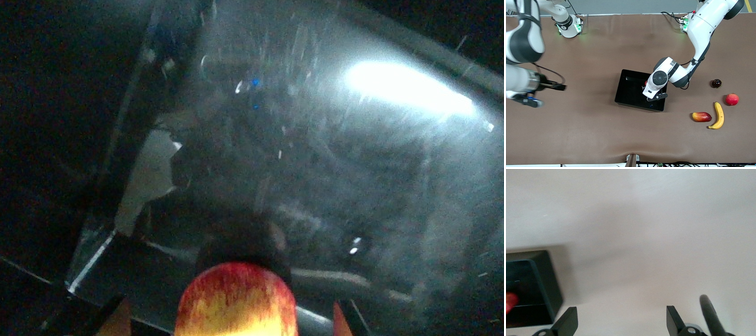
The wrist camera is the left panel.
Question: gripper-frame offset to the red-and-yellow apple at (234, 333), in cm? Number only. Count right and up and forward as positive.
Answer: 0.2, -0.2, -1.1

